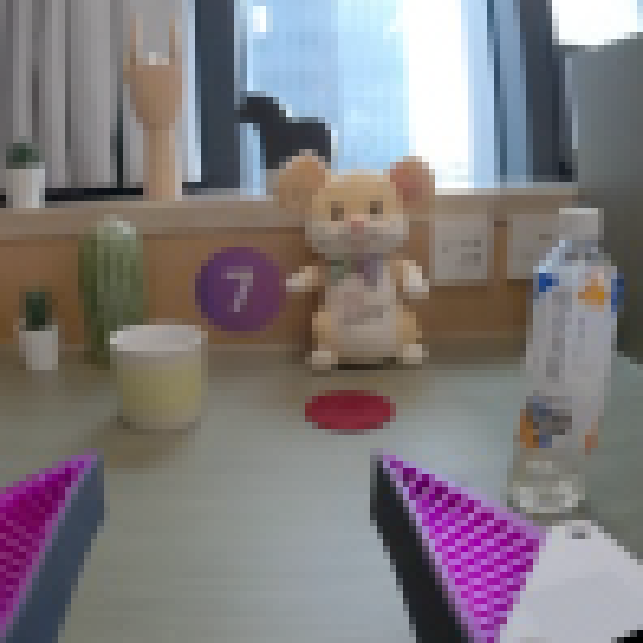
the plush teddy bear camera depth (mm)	661
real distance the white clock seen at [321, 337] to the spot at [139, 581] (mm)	No white clock in view
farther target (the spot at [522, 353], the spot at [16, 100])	spot at [16, 100]
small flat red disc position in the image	[347, 412]
